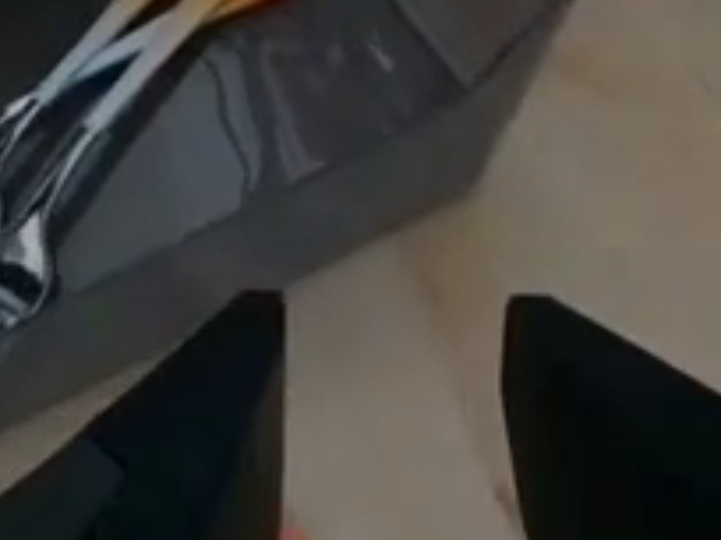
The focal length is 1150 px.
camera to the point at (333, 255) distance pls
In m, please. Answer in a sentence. Looking through the camera, the point at (333, 255) is about 0.279 m away.
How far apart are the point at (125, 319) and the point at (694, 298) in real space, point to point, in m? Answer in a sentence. The direct distance between the point at (125, 319) and the point at (694, 298) works out to 0.139 m.
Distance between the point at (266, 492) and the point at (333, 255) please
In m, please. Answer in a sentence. The direct distance between the point at (266, 492) and the point at (333, 255) works out to 0.187 m.
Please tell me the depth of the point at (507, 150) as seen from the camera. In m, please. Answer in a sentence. Measured from the camera, the point at (507, 150) is 0.302 m away.
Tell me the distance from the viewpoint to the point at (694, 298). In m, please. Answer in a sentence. In camera coordinates, the point at (694, 298) has a depth of 0.287 m.
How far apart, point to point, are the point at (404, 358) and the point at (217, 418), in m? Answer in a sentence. From the point at (404, 358) to the point at (217, 418) it is 0.197 m.
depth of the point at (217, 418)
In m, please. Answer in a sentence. Looking through the camera, the point at (217, 418) is about 0.078 m away.
